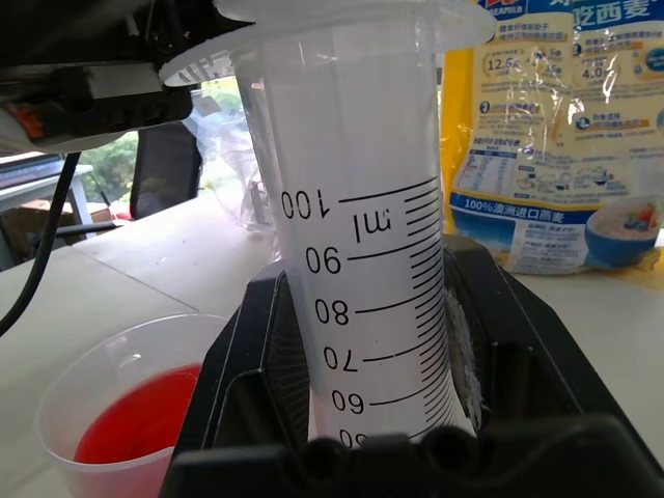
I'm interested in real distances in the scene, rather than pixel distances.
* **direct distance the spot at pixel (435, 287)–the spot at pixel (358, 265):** 0.7 inches
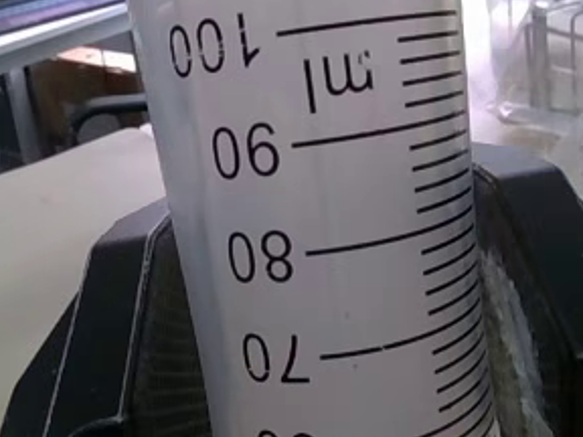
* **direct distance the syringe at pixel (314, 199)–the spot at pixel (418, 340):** 0.7 inches
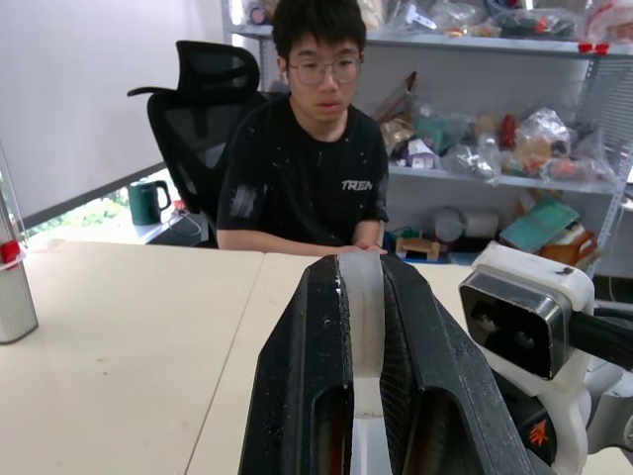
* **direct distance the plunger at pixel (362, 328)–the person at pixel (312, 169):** 33.0 inches
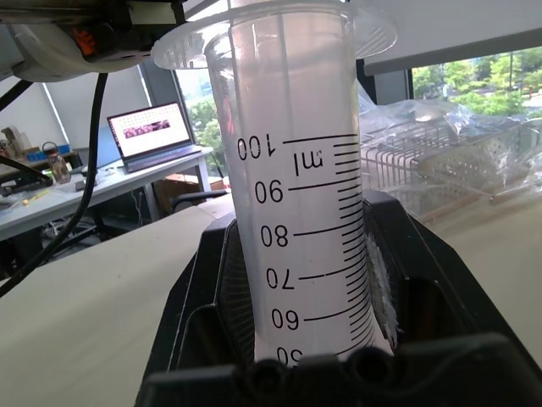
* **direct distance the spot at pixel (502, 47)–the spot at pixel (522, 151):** 13.4 inches
